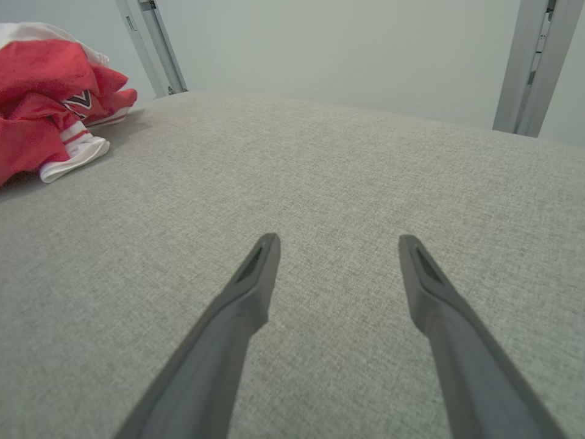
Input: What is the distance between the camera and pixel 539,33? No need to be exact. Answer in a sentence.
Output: Pixel 539,33 sits 38 centimetres from the camera.
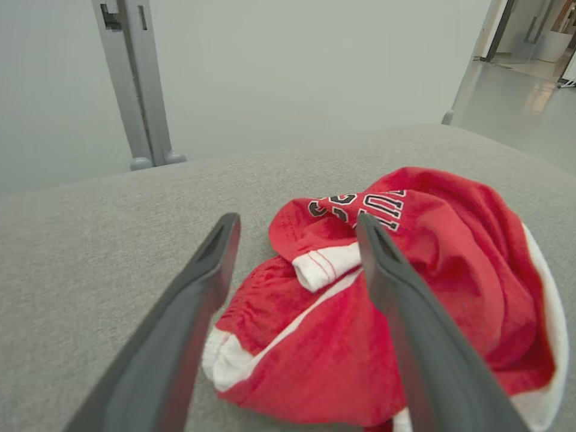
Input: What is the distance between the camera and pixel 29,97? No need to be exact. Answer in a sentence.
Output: Pixel 29,97 sits 43 centimetres from the camera.
